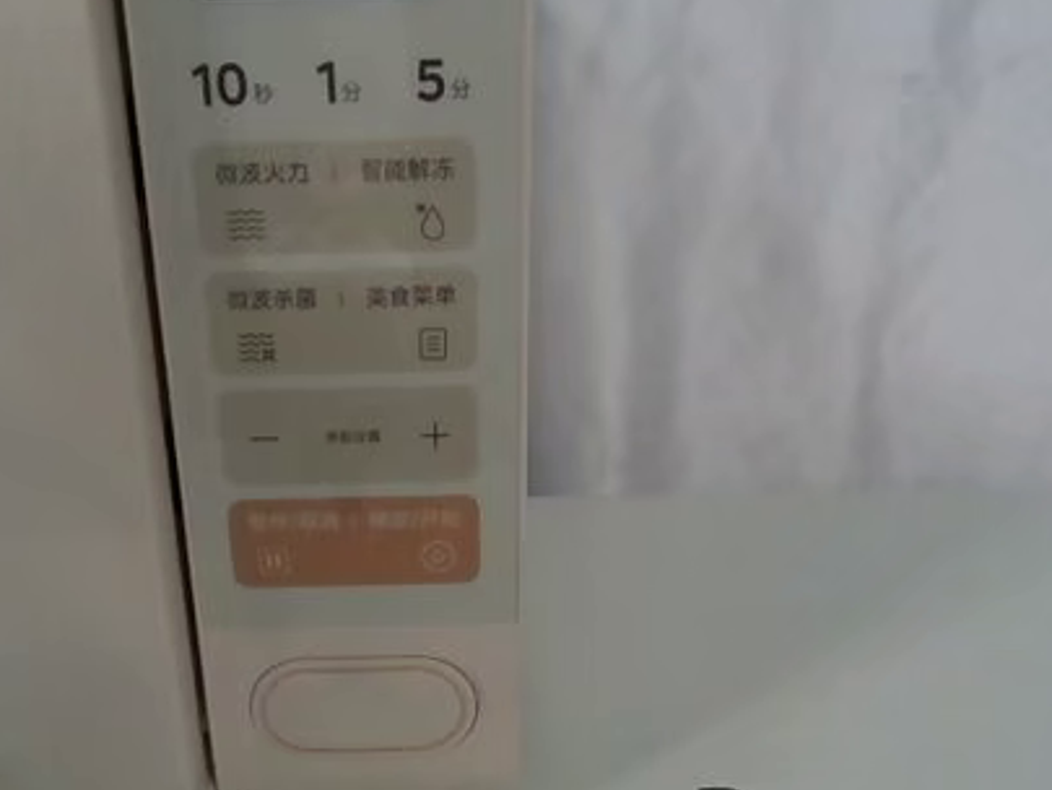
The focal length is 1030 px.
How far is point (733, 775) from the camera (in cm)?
30.0
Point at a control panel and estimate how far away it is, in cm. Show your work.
Pixel: (354, 323)
Endpoints: (164, 325), (525, 320)
Apparent size = √((525 - 164)² + (325 - 320)²) = 361 px
True size ≈ 7.9 cm
Depth = focal length · true size / apparent size = 1030 · 7.9 / 361 = 22.5 cm
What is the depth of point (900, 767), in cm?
30.2
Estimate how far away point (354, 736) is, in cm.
26.7
